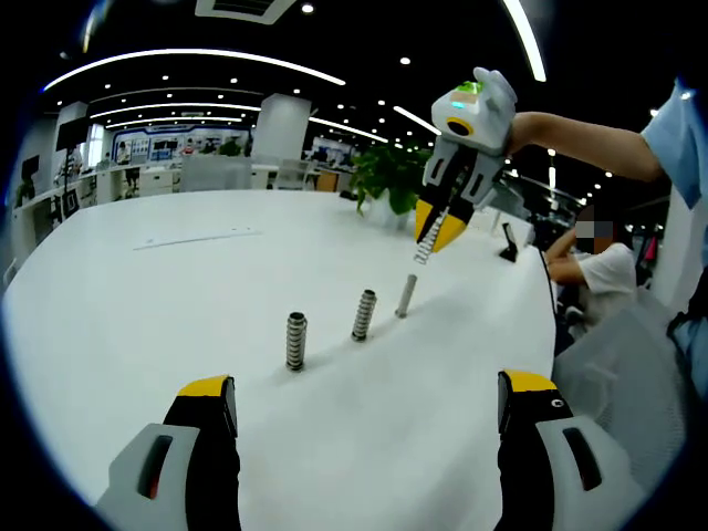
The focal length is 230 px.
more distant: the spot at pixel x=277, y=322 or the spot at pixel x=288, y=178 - the spot at pixel x=288, y=178
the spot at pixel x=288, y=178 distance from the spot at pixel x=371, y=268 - 288.5 cm
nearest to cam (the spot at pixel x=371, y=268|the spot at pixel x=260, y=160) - the spot at pixel x=371, y=268
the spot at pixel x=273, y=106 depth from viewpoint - 405.5 cm
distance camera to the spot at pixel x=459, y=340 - 28.0 cm
